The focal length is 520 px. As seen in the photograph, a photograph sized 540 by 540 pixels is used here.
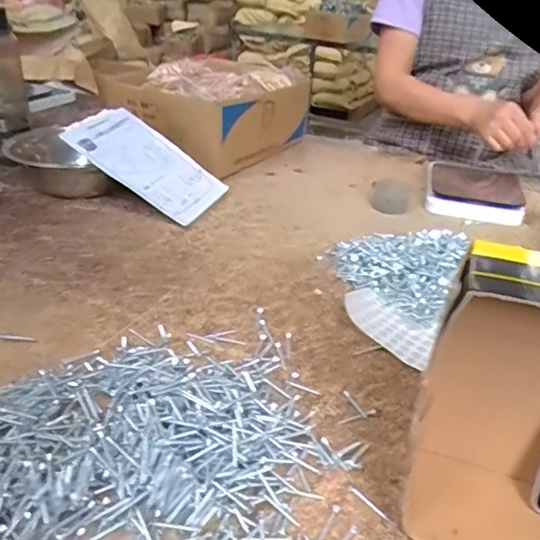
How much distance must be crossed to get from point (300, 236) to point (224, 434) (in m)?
0.379

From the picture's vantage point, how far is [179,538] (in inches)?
13.40

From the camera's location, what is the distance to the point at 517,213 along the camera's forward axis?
808 millimetres

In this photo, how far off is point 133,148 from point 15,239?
0.217m

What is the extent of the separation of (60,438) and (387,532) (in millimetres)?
246

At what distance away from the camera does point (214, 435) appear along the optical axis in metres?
0.385

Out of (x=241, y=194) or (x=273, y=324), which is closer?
(x=273, y=324)

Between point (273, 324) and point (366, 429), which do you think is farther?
point (273, 324)

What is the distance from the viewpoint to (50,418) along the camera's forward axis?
408 millimetres

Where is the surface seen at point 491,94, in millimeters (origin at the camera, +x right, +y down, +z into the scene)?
(456, -361, 1074)

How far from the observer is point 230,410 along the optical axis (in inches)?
15.88

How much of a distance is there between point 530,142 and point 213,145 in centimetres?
55.5

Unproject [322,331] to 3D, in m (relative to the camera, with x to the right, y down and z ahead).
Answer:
(0.055, 0.065, 0.547)

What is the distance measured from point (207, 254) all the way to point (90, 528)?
38.9 cm

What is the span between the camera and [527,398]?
0.377 metres

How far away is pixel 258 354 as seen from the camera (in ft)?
1.655

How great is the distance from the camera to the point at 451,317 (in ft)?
0.922

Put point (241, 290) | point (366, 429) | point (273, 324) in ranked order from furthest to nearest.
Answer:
point (241, 290) > point (273, 324) > point (366, 429)

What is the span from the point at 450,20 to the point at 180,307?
2.872ft

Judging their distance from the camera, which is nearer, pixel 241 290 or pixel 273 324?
pixel 273 324

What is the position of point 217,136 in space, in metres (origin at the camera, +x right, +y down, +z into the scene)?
(-0.087, -0.223, 0.868)

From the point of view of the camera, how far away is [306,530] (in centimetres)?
35.3

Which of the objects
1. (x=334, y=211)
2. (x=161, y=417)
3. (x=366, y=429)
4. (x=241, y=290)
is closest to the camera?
(x=161, y=417)
